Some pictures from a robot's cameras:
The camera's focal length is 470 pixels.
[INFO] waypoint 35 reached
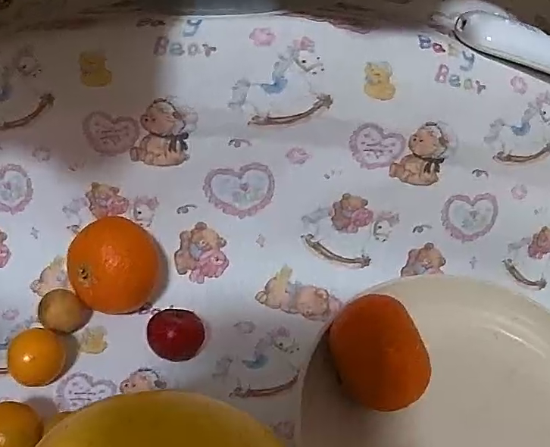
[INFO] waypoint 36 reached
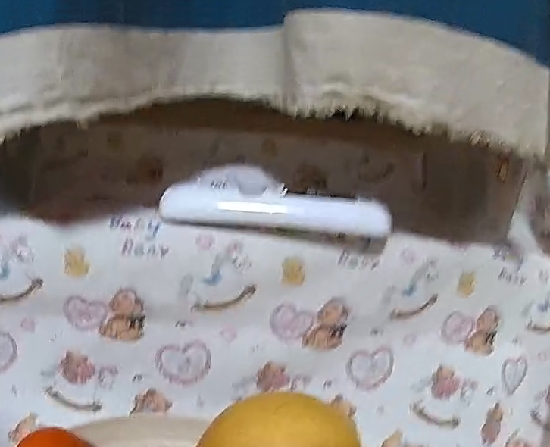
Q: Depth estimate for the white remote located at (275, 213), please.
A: 10.7 inches
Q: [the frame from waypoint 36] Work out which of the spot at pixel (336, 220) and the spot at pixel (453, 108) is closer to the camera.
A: The spot at pixel (453, 108)
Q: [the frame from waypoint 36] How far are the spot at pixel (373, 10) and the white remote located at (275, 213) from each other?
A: 5.1 inches
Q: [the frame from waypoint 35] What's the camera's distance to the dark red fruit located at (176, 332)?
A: 8.0 inches
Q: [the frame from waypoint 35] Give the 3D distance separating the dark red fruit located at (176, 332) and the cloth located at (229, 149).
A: 3.7 inches
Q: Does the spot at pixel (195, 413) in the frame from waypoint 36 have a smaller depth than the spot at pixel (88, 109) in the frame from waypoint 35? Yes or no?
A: No
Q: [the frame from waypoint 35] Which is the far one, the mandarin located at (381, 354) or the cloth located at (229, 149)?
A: The cloth
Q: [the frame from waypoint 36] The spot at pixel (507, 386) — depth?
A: 12.8 inches
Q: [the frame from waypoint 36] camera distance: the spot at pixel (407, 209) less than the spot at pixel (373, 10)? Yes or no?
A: No
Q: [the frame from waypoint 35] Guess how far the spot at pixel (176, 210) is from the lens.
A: 9.9 inches
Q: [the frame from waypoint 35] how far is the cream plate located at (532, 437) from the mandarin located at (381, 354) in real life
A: 4.0 inches
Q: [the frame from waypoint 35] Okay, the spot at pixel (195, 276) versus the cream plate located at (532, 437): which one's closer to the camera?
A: The cream plate located at (532, 437)
